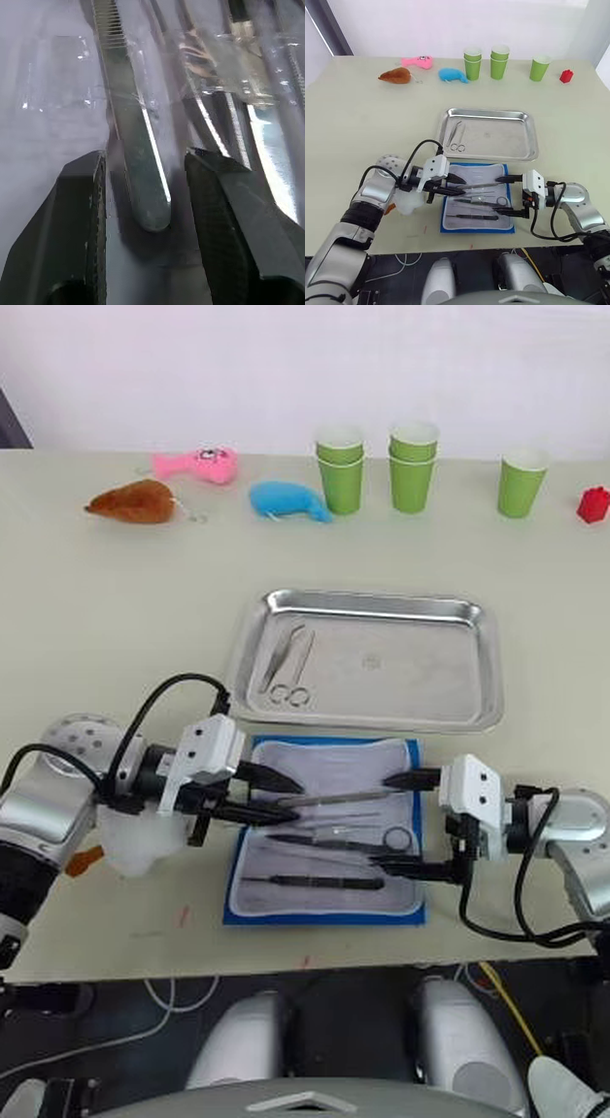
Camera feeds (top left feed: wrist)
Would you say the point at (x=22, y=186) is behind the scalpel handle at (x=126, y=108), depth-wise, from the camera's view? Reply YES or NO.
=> NO
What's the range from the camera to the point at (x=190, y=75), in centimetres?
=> Roughly 12.9 cm
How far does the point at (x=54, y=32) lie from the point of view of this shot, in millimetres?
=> Roughly 137 mm
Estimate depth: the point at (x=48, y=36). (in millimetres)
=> Roughly 135 mm
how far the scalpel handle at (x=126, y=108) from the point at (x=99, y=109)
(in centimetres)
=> Roughly 0.8 cm
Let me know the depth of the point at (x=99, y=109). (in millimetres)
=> Roughly 117 mm
